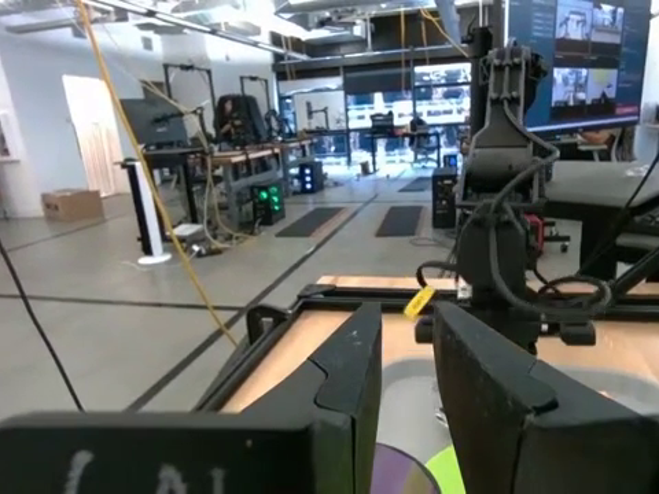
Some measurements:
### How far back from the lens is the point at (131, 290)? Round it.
about 338 centimetres

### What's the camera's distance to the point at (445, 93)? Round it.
about 553 centimetres

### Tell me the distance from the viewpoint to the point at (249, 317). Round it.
about 79 centimetres

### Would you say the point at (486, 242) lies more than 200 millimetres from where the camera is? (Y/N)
Y

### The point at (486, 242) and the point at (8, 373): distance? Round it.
about 276 centimetres

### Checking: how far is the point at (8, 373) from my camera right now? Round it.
about 239 centimetres

